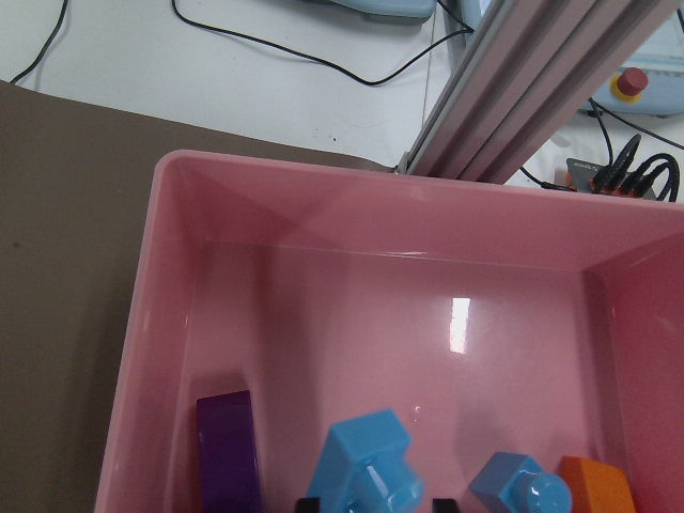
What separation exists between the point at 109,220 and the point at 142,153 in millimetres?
56

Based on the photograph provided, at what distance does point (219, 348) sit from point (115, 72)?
34.1 centimetres

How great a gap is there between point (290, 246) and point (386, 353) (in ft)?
0.33

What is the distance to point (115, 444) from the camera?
0.666 ft

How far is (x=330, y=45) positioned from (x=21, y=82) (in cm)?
31.5

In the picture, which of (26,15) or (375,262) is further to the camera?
(26,15)

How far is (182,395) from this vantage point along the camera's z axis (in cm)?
30.8

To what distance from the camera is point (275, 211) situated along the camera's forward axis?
304 millimetres

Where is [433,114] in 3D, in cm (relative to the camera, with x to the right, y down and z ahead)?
(5.5, -8.8, 30.3)

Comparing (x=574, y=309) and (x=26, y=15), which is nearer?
(x=574, y=309)

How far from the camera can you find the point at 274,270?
34.4 centimetres

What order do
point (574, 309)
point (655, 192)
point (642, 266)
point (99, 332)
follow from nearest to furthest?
point (99, 332), point (642, 266), point (574, 309), point (655, 192)

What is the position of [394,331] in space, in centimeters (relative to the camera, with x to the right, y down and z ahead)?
(3.6, 5.0, 34.2)

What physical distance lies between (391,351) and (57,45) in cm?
45.6

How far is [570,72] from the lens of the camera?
9.26 inches

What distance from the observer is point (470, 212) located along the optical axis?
0.982ft

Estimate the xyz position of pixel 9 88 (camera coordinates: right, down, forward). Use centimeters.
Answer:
(-24.3, -12.5, 36.0)

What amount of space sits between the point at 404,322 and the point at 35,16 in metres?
0.49

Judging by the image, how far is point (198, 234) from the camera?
1.073 ft

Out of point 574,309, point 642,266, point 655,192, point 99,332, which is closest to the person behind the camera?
point 99,332

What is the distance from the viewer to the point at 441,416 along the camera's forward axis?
1.078ft

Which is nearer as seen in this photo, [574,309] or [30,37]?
[574,309]

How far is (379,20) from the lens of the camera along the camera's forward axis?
579 mm
